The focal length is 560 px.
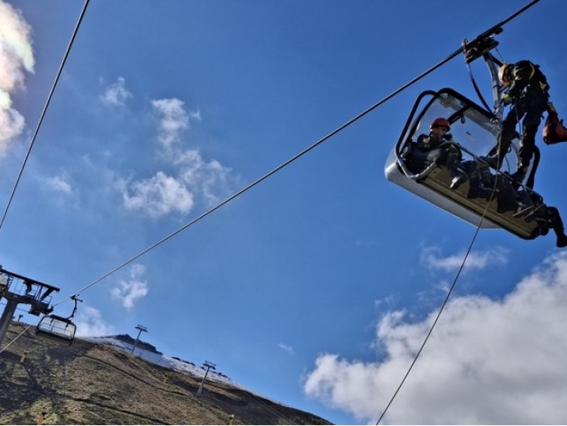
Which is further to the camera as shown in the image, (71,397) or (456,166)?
(71,397)

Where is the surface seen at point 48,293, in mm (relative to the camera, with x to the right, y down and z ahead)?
(-6620, 2278, 16106)

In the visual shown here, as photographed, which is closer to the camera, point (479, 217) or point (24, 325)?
point (479, 217)

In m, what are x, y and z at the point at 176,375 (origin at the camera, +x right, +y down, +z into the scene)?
(-9.40, 14.22, 49.70)

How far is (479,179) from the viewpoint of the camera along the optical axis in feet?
21.9

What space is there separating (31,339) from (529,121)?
42.7m

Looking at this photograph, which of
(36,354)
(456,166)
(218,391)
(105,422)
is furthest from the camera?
(218,391)

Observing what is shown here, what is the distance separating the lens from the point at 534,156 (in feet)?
23.9

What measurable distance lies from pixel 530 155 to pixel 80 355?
41.1 m

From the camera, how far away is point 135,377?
4258 centimetres

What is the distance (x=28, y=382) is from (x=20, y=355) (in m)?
4.41

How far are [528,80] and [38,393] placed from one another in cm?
3334

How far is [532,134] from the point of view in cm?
711

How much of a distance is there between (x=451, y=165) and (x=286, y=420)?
158 feet

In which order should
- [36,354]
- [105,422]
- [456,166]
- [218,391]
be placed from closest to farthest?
[456,166]
[105,422]
[36,354]
[218,391]

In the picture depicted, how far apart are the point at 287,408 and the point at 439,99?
52.6 m

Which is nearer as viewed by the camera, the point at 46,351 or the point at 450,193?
the point at 450,193

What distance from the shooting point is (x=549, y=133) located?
22.5 feet

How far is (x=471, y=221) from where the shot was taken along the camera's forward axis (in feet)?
24.3

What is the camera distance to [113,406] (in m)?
34.1

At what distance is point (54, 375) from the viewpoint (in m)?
36.2

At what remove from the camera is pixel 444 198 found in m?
7.04

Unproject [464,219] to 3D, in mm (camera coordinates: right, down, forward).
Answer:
(2442, 90, 7487)
